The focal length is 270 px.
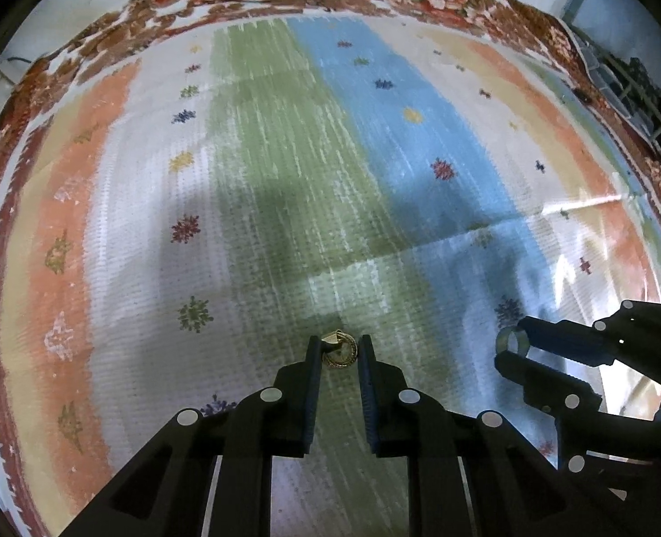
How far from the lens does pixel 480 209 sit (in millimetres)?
181

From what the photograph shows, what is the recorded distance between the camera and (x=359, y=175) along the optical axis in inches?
7.12

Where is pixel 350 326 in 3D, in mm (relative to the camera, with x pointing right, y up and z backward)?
(11, -32, -147)

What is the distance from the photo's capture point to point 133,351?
0.418 ft

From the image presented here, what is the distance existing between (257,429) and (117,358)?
129mm

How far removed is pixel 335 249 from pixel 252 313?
6.0 centimetres

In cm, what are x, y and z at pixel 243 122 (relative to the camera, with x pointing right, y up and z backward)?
(-7.2, 12.0, -19.2)

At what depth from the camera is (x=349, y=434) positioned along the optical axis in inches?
5.00

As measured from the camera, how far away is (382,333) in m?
0.147

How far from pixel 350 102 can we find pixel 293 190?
0.367 feet

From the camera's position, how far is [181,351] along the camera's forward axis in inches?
5.20

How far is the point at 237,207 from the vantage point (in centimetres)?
16.5

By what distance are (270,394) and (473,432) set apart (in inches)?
2.51

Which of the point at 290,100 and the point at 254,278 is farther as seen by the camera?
the point at 290,100

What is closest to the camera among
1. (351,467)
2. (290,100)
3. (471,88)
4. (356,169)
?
(351,467)

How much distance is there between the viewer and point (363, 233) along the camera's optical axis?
0.166m

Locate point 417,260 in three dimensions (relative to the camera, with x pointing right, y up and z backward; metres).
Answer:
(0.054, 0.005, -0.163)

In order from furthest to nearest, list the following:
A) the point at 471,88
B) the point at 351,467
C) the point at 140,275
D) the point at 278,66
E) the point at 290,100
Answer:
the point at 471,88 → the point at 278,66 → the point at 290,100 → the point at 140,275 → the point at 351,467

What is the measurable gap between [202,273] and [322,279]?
0.235 ft

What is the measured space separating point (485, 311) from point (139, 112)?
0.358 m

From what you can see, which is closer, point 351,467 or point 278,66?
point 351,467

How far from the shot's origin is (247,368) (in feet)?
0.437

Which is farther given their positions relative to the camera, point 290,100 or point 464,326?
point 290,100
